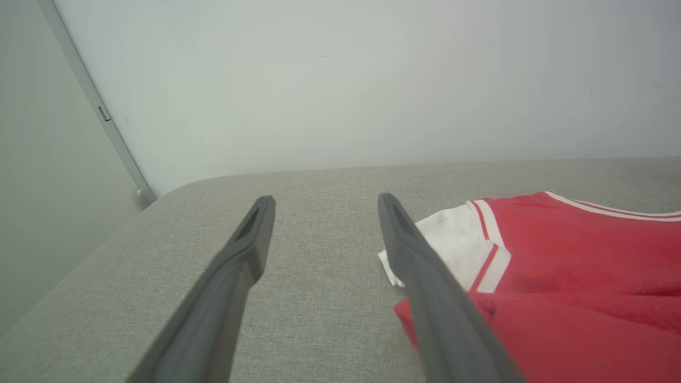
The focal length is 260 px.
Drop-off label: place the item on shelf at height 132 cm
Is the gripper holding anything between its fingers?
No, there is nothing held between its two fingers.
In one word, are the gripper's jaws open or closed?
Open
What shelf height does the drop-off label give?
132 cm
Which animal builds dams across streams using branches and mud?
The beaver
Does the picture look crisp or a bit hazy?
It looks a bit hazy and soft, with low contrast.
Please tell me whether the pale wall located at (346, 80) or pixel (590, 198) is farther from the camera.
The pale wall located at (346, 80) is the more distant one.
